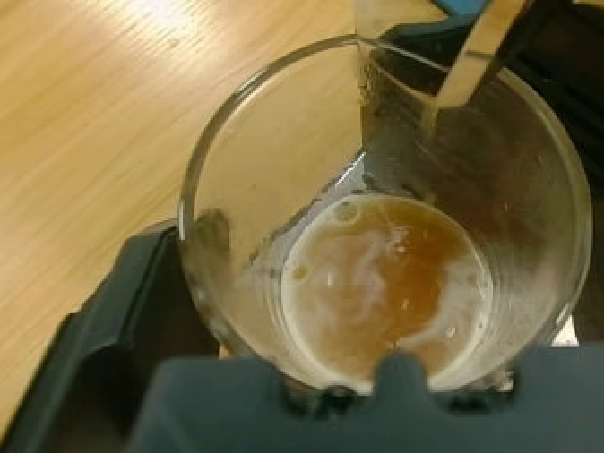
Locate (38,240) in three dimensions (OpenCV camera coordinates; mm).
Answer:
(-99, 6, 219)

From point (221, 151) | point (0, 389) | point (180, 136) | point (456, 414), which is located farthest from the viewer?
point (180, 136)

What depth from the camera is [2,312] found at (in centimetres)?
20.9

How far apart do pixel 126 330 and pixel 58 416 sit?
0.049 ft

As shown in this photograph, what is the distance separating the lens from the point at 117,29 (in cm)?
25.4

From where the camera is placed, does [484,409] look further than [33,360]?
No

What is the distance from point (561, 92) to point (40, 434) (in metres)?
0.096

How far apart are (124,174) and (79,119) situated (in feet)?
0.112

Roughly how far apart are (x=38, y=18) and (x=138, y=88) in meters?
0.062

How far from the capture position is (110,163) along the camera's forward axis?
229 millimetres

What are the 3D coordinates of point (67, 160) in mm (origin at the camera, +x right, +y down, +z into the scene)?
(-93, -26, 232)

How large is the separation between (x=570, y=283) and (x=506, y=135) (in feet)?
0.112

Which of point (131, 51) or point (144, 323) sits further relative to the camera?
point (131, 51)

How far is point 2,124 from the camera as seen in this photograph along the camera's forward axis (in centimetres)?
24.1

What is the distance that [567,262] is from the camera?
0.090 m

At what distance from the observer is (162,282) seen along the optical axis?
0.097 meters

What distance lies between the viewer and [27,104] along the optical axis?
24.4cm

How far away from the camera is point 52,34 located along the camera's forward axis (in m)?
0.256

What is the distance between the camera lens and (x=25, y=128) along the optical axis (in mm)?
239

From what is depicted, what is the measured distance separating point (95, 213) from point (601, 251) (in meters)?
0.186

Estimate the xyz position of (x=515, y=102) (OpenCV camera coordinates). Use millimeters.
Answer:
(40, -23, 96)

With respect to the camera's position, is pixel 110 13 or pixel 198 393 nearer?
pixel 198 393

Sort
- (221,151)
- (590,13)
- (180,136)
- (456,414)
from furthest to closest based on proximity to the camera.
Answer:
(180,136) > (221,151) > (590,13) > (456,414)
